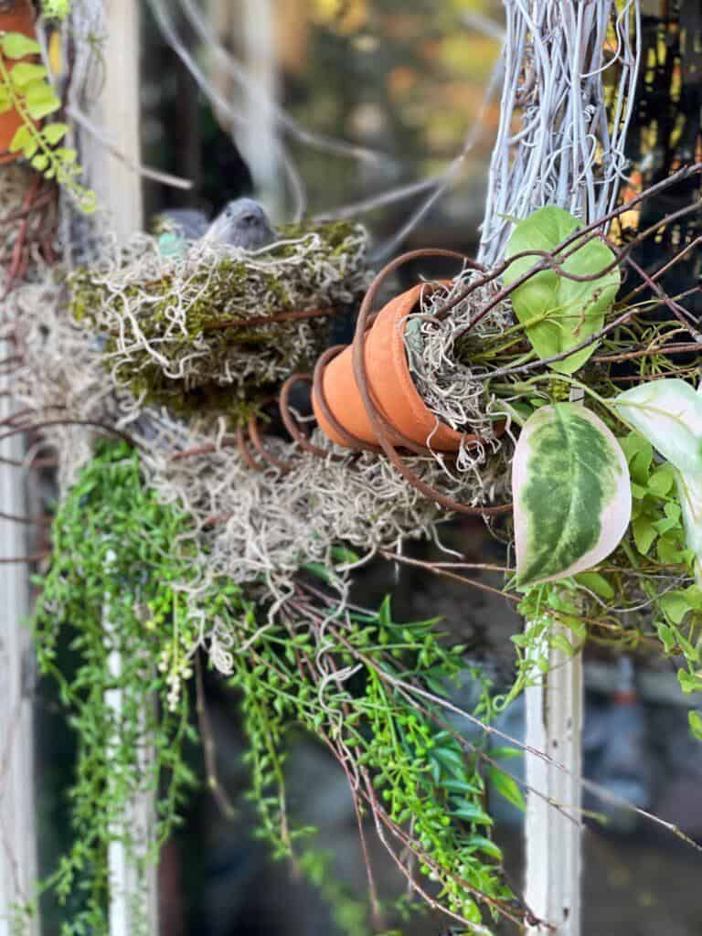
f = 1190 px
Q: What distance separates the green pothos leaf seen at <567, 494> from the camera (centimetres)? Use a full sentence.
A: The green pothos leaf seen at <567, 494> sits 47.2 centimetres from the camera.
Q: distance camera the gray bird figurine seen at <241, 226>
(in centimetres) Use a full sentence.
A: Looking through the camera, the gray bird figurine seen at <241, 226> is about 58.5 centimetres away.
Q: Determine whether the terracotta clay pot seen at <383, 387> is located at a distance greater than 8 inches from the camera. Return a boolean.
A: true
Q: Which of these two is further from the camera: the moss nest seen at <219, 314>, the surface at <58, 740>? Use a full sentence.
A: Of the moss nest seen at <219, 314> and the surface at <58, 740>, the more remote from the camera is the surface at <58, 740>.
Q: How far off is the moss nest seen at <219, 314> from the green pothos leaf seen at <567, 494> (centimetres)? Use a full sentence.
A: The moss nest seen at <219, 314> lies at a distance from the green pothos leaf seen at <567, 494> of about 19.3 centimetres.
